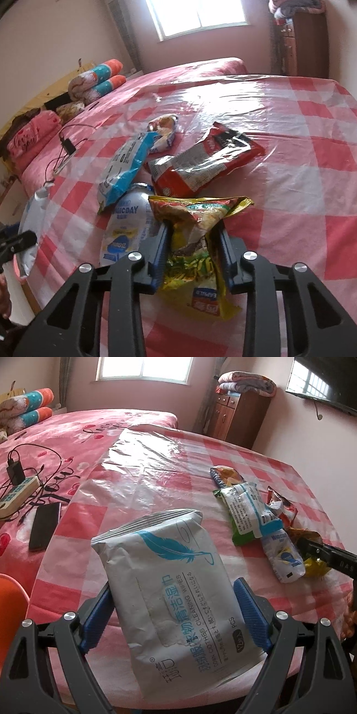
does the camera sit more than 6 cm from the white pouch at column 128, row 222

Yes

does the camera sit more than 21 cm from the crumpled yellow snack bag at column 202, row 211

No

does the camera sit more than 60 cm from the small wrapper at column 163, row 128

No

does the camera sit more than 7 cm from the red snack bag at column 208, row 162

Yes

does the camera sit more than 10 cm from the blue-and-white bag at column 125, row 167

Yes

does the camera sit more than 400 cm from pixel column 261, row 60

No

